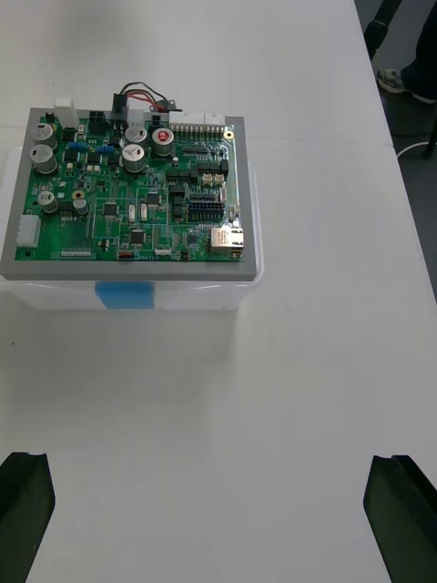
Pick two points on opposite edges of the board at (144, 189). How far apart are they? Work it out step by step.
Actual size ≈ 17.0 cm
Edge pixels: (28, 188), (238, 190)
Size in the image = sqrt((238 - 28)^2 + (190 - 188)^2) = 210 px
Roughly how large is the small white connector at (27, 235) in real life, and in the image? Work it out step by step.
Actual size ≈ 2.5 cm
Edge pixels: (26, 247), (31, 215)
Size in the image = sqrt((31 - 26)^2 + (247 - 215)^2) = 32 px
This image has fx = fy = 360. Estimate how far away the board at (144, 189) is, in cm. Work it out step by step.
Depth = focal length * actual size / size in the image = 360 * 17.0 / 210 = 29.1 cm
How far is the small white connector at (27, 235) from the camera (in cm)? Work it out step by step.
Depth = focal length * actual size / size in the image = 360 * 2.5 / 32 = 28.1 cm
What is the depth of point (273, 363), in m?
0.40
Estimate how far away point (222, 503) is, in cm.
34.3
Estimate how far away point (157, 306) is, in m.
0.40
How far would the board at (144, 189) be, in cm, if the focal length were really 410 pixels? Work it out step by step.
Depth = focal length * actual size / size in the image = 410 * 17.0 / 210 = 33.2 cm
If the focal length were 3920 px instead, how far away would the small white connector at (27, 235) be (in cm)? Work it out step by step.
Depth = focal length * actual size / size in the image = 3920 * 2.5 / 32 = 306.2 cm
